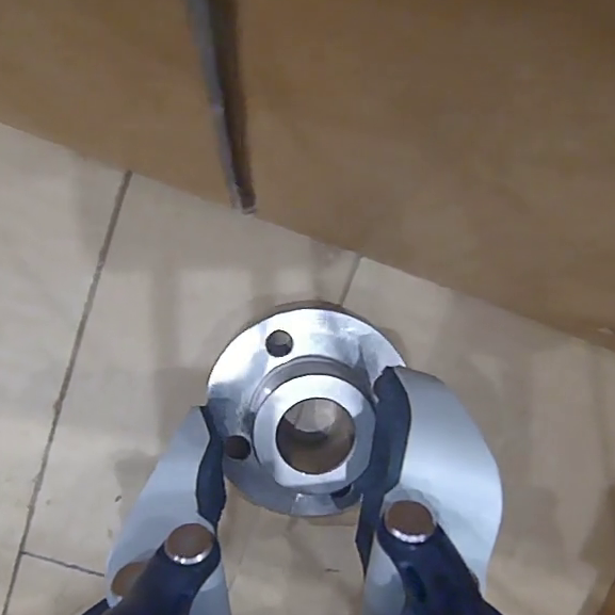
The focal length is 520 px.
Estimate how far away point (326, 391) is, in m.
0.123
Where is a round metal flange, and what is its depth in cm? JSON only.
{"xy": [290, 388], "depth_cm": 12.3}
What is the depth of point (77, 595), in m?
0.152
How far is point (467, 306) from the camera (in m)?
0.145
